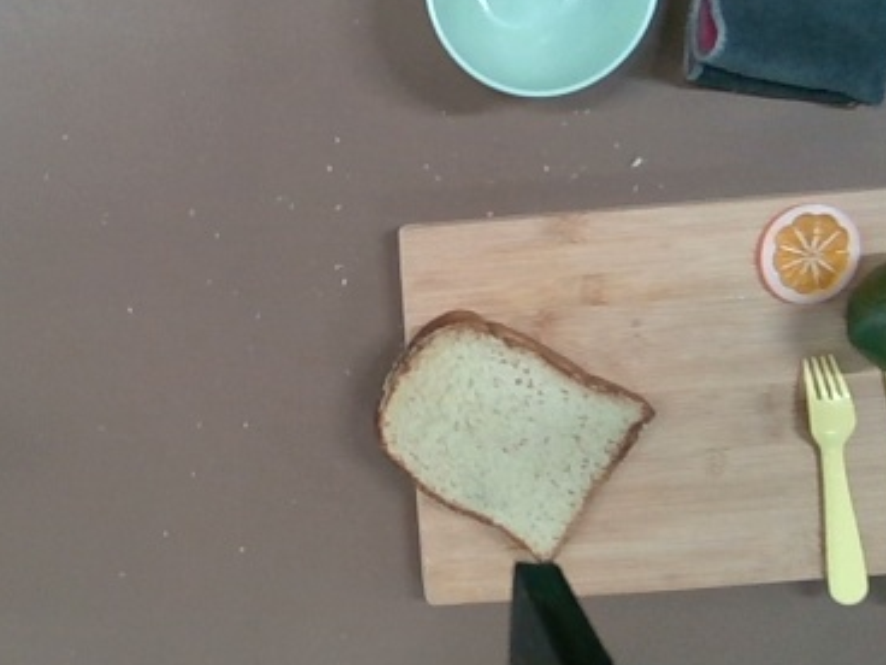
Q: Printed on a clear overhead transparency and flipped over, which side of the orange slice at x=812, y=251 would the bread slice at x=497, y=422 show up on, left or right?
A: right
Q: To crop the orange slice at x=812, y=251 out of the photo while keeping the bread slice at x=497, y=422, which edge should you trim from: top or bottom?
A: top
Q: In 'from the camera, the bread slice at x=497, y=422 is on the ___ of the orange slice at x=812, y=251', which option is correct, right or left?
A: left
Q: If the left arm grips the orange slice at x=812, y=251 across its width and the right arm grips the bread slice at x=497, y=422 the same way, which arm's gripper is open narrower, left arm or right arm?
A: left arm
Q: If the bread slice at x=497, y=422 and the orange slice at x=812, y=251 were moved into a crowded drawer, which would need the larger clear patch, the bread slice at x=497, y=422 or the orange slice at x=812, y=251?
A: the bread slice
